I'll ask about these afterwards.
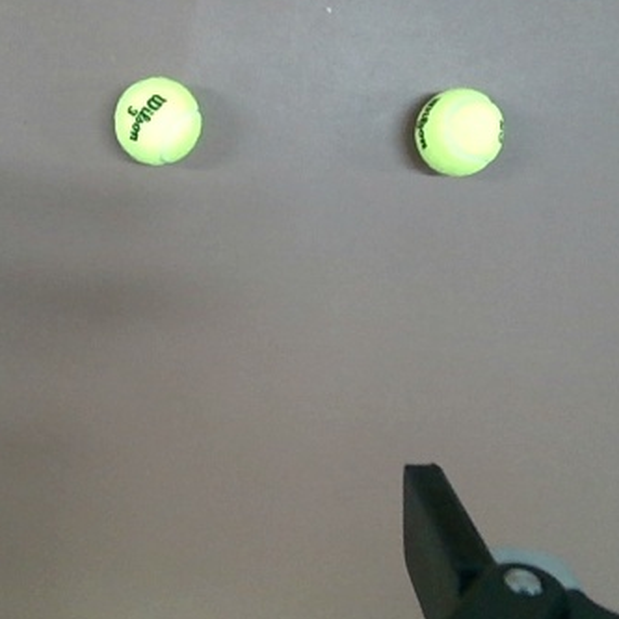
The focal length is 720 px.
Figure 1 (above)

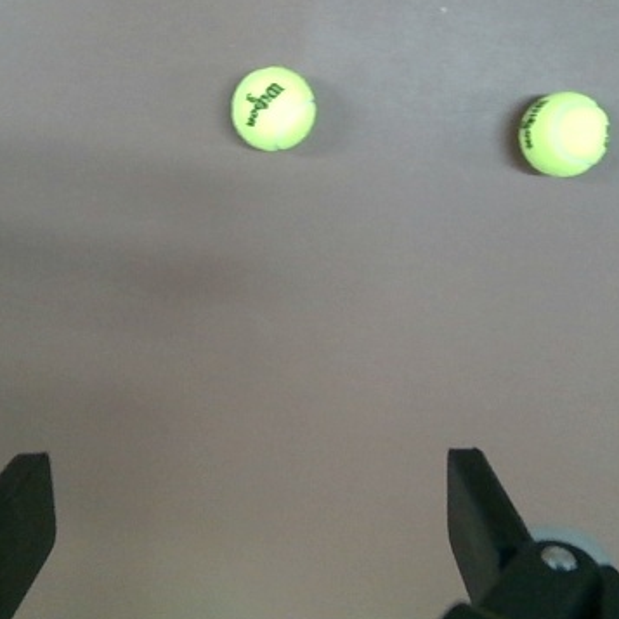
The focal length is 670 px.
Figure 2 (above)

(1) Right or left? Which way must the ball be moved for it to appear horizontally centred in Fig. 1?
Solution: Right
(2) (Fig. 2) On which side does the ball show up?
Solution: Right
